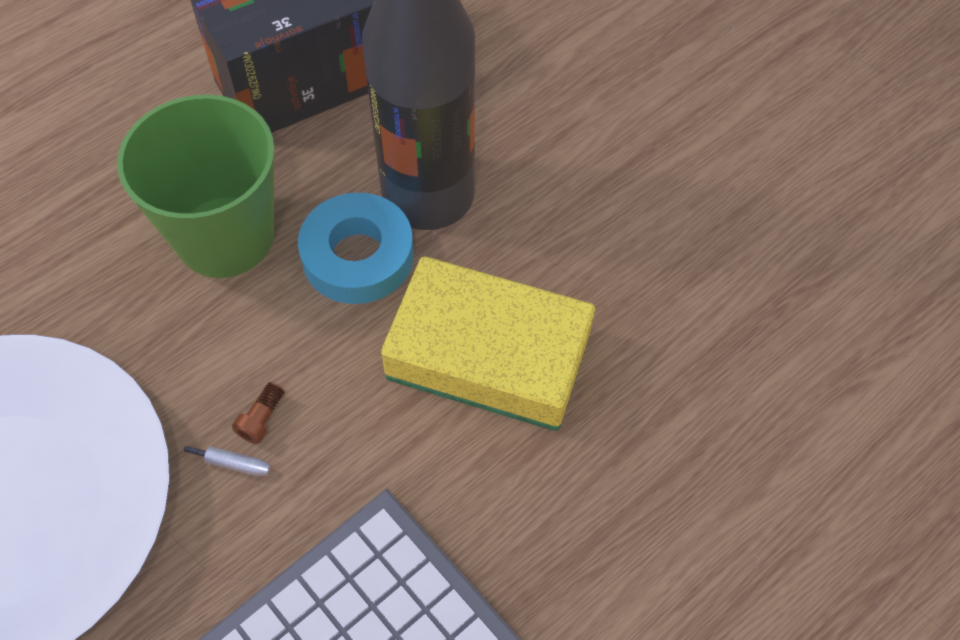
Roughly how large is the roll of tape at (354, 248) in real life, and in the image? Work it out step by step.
Physical size ≈ 6.8 cm
Edges: (298, 248), (412, 248)
Apparent size = 412 - 298 = 114 px
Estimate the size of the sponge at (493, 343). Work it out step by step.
Physical size ≈ 10.6 cm
Edges: (397, 314), (578, 369)
Apparent size = sqrt((578 - 397)^2 + (369 - 314)^2) = 189 px
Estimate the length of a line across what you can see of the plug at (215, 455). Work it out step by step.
Physical size ≈ 5.1 cm
Edges: (184, 448), (270, 470)
Apparent size = sqrt((270 - 184)^2 + (470 - 448)^2) = 89 px
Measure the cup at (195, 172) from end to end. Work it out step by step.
Physical size ≈ 10.3 cm
Edges: (195, 95), (195, 271)
Apparent size = 271 - 95 = 176 px
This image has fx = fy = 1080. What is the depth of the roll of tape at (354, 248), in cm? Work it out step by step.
Depth = focal length * physical size / apparent size = 1080 * 6.8 / 114 = 64.4 cm
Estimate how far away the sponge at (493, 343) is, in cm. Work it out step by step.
Depth = focal length * physical size / apparent size = 1080 * 10.6 / 189 = 60.6 cm
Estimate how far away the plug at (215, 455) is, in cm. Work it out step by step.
Depth = focal length * physical size / apparent size = 1080 * 5.1 / 89 = 61.9 cm
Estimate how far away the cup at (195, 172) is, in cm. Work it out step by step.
Depth = focal length * physical size / apparent size = 1080 * 10.3 / 176 = 63.2 cm
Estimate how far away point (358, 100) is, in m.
0.730
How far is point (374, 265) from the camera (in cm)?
64.2
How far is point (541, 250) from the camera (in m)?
0.671
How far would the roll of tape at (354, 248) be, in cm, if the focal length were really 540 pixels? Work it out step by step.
Depth = focal length * physical size / apparent size = 540 * 6.8 / 114 = 32.2 cm
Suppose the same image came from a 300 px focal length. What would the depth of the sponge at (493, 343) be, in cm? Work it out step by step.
Depth = focal length * physical size / apparent size = 300 * 10.6 / 189 = 16.8 cm
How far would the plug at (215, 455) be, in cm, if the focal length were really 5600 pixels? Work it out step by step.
Depth = focal length * physical size / apparent size = 5600 * 5.1 / 89 = 320.9 cm
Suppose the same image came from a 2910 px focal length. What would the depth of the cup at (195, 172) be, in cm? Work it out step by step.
Depth = focal length * physical size / apparent size = 2910 * 10.3 / 176 = 170.3 cm
